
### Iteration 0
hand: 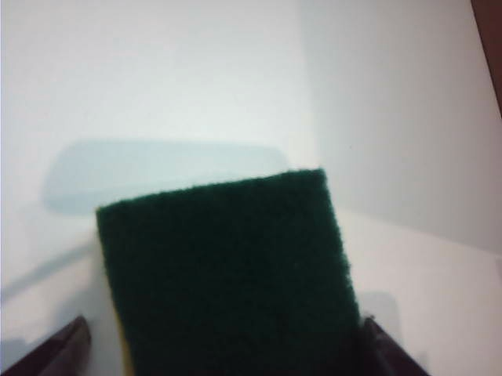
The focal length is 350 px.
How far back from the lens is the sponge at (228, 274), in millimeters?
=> ~97mm
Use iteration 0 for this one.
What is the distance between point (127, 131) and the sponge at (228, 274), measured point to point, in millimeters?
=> ~62mm

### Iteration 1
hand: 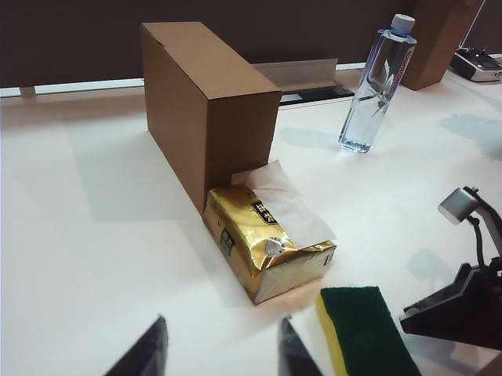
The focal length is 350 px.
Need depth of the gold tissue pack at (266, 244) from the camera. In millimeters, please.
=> ~370mm
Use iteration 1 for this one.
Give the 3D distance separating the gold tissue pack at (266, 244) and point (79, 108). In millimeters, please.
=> ~454mm
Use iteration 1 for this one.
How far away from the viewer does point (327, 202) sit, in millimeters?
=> ~538mm

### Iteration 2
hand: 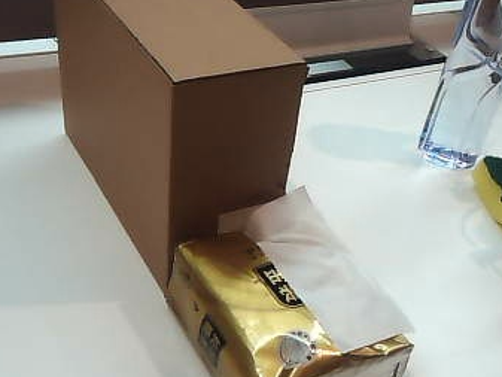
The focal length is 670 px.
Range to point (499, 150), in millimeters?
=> ~718mm
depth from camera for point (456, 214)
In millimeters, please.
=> ~613mm
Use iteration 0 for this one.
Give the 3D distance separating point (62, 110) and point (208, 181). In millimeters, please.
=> ~52mm
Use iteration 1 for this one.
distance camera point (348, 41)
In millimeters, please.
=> ~903mm
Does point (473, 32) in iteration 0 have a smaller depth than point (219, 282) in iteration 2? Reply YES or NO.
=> YES
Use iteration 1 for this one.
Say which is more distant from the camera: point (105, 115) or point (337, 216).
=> Point (105, 115)
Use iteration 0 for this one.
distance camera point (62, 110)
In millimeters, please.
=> ~115mm
